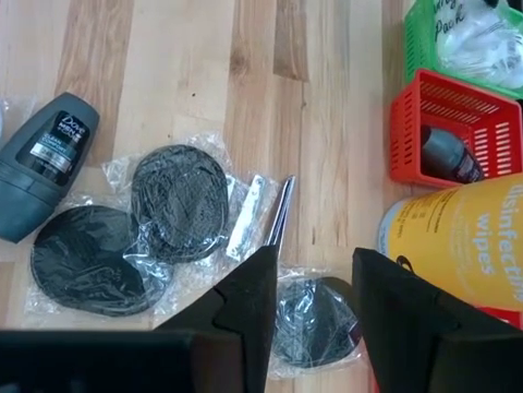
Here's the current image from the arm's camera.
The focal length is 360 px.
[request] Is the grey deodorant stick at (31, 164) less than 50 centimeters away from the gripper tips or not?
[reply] yes
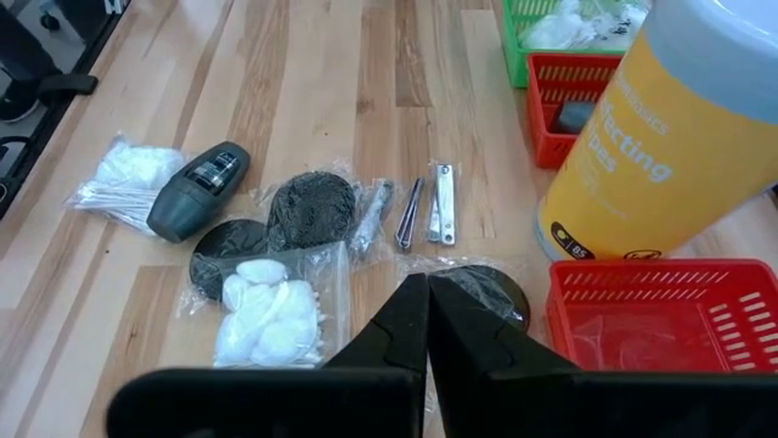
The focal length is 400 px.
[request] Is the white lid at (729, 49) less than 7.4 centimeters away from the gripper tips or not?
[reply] no
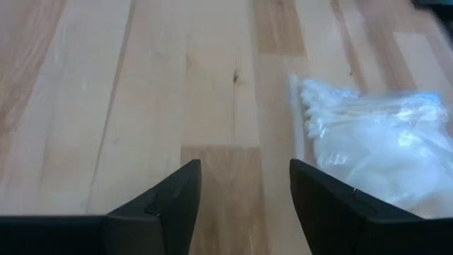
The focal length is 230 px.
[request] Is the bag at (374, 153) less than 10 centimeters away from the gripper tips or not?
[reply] yes
